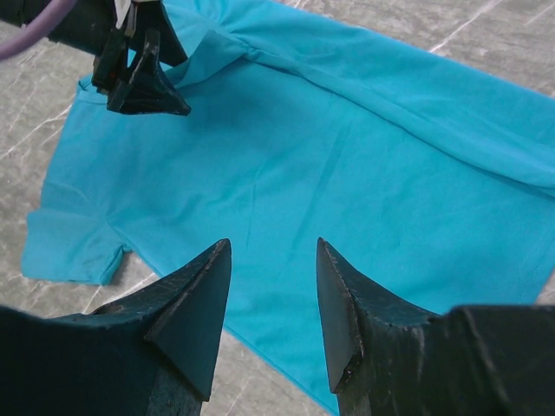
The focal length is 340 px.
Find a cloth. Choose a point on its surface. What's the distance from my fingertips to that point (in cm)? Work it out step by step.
Where the fingertips would meet: pixel (271, 248), depth ≈ 14.9 cm
Cloth: pixel (330, 130), depth ≈ 36.6 cm
Ahead = object depth - fingertip depth = 36.6 - 14.9 = 21.7 cm
Right of the fingertips ≈ 5.5 cm
Down from the fingertips ≈ -10.0 cm
Distance = sqrt(ahead^2 + right^2 + down^2) = sqrt(21.7^2 + 5.5^2 + (-10.0)^2) = 24.5 cm
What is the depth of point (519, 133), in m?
0.316
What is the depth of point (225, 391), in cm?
33.8
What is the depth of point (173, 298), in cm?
8.3
